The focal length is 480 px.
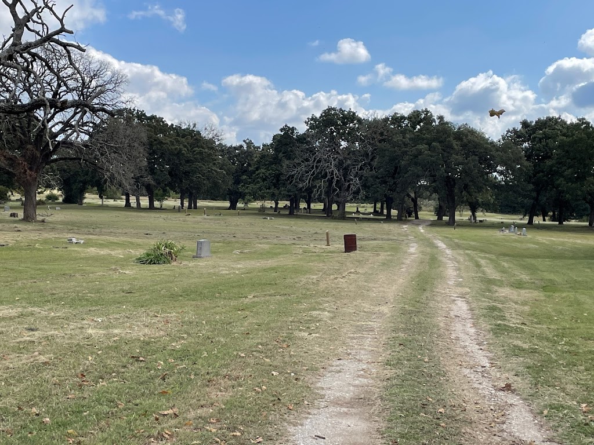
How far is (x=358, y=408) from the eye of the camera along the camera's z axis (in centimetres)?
502

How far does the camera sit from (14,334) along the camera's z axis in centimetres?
713

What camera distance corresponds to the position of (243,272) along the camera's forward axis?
14953 mm

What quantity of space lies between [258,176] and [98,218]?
31789mm

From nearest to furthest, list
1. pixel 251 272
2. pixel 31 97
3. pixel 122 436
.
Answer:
pixel 122 436
pixel 251 272
pixel 31 97

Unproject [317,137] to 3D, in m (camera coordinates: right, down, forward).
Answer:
(2.72, -11.23, 62.88)

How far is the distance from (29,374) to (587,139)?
56413 mm

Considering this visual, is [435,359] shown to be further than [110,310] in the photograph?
No

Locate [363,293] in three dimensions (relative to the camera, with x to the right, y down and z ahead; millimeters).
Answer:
(1689, 1807, 12094)

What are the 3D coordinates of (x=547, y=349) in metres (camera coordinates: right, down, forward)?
(3.87, 1.96, 7.34)

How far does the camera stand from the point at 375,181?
59906 mm

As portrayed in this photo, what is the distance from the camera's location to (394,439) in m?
4.35

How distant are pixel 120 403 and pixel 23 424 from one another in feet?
2.83

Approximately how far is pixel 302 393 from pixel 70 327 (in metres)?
4.38

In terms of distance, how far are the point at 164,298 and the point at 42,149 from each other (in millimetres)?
25475

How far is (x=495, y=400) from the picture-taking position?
5.37 m

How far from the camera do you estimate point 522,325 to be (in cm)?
899

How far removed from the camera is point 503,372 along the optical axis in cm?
630

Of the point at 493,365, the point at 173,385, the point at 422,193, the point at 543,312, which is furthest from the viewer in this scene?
the point at 422,193

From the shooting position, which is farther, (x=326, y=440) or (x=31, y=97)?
(x=31, y=97)

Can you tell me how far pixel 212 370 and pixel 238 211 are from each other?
234ft

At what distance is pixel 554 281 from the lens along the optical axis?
591 inches
